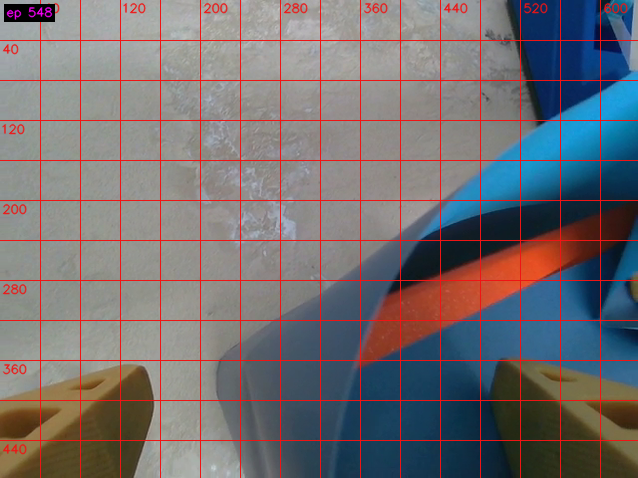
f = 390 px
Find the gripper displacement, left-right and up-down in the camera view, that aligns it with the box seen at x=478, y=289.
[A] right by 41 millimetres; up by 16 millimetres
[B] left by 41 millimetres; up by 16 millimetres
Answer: A
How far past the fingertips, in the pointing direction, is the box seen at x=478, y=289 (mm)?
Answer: 15 millimetres
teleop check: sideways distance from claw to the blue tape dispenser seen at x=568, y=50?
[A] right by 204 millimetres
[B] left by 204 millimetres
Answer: A
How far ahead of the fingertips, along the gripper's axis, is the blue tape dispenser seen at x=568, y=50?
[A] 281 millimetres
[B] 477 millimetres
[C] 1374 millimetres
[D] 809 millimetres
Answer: A
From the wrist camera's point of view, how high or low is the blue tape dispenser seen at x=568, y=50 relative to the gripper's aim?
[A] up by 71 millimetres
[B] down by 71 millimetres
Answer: A
